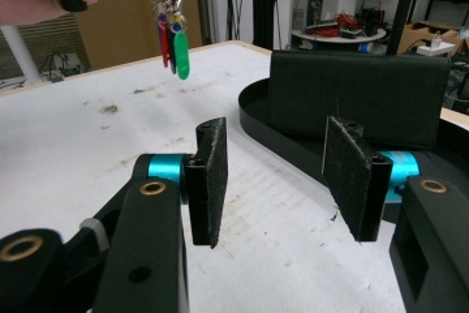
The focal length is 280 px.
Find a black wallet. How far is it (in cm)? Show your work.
Position in the image: (377, 90)
Edge pixels: (269, 90), (441, 103)
Size in pixels = sqrt((441 - 269)^2 + (103 - 90)^2) = 172 px
Actual size: about 18.1 cm
Distance = focal length * actual size / size in pixels = 280 * 18.1 / 172 = 29.5 cm
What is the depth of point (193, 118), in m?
0.388
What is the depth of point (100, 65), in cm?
172.3
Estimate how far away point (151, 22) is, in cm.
176.1
